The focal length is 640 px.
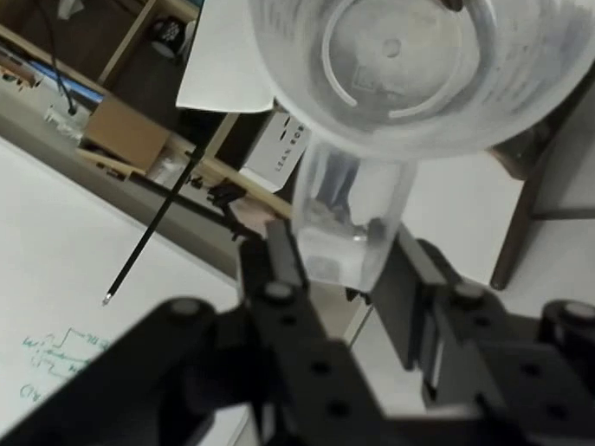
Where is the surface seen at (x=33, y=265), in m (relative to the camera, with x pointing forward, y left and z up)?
(1.981, 0.856, -0.139)

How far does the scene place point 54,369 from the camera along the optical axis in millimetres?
2019

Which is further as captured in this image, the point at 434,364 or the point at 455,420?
the point at 434,364

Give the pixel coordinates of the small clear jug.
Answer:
(527, 45)

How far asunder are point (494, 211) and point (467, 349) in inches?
52.47

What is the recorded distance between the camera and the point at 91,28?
1909 millimetres

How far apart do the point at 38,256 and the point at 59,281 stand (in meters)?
0.11

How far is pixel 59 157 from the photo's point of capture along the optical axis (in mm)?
2019

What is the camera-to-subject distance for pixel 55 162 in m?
2.02

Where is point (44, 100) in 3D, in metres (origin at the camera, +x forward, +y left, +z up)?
(1.984, 0.828, 0.400)

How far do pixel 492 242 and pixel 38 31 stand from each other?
1.41 metres

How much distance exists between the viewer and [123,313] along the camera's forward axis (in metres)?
2.08

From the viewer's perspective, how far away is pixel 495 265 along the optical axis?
1395mm

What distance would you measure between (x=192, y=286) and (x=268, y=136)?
68.6 centimetres

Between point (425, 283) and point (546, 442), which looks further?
point (425, 283)

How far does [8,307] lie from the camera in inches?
77.41

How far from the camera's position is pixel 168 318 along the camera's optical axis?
0.380ft

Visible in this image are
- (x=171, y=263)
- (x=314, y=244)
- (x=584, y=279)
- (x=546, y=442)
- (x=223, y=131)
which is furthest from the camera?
(x=171, y=263)
